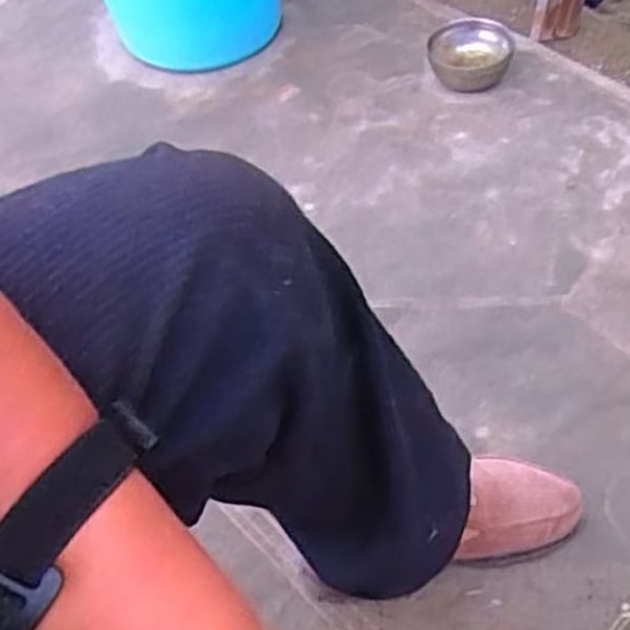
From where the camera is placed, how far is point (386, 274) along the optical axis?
93.5 centimetres

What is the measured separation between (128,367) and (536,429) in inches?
21.79

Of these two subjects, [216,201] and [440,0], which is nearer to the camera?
[216,201]

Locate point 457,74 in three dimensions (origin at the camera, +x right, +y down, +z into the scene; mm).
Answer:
(208, -352, 1126)

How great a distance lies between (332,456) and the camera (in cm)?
47.1

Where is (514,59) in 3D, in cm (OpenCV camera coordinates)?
(28.7, -36.7, 110.1)

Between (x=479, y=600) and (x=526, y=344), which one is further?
(x=526, y=344)

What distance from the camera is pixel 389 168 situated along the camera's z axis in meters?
1.060

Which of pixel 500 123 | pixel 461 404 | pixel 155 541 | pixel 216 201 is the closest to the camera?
pixel 155 541

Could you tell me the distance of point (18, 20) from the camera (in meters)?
1.490

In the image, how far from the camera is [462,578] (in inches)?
27.53

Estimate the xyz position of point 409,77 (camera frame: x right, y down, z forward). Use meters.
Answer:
(0.145, -0.364, 1.187)

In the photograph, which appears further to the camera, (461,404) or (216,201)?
(461,404)

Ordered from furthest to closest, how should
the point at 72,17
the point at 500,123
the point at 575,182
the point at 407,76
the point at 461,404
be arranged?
the point at 72,17 → the point at 407,76 → the point at 500,123 → the point at 575,182 → the point at 461,404

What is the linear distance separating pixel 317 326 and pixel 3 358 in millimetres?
150

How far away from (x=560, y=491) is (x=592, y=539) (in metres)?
0.054

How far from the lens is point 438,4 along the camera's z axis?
4.177 ft

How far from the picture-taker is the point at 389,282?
3.043ft

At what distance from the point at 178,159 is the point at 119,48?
43.89 inches

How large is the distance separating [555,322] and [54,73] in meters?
0.936

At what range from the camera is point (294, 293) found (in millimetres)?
363

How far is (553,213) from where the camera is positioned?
0.954 meters

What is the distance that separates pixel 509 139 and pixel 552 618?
634 millimetres
